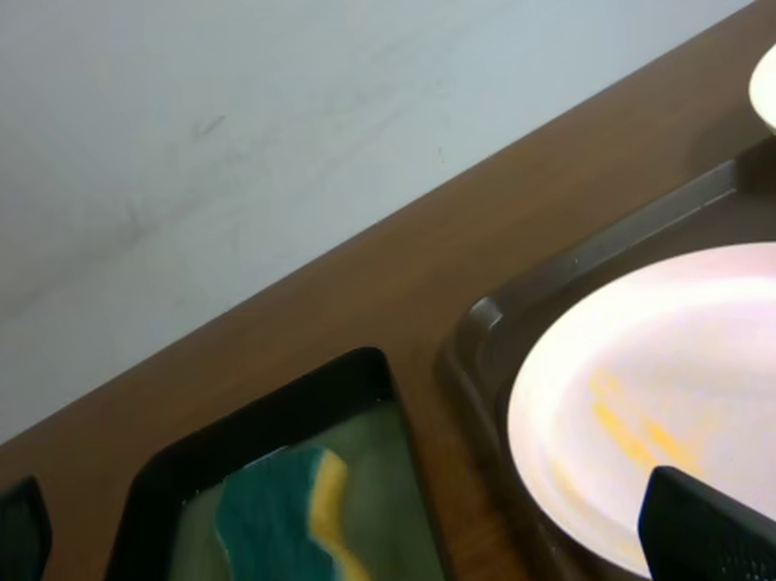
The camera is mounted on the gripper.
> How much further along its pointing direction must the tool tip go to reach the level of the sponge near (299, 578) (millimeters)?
113 mm forward.
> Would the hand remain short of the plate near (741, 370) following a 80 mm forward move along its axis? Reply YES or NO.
YES
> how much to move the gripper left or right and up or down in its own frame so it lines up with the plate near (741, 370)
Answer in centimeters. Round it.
Shift 18 cm to the right and 8 cm down.
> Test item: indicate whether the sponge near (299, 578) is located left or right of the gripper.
Should be left.
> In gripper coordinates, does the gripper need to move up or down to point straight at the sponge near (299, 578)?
The gripper should go down.
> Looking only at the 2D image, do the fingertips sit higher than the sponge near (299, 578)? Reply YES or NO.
YES.
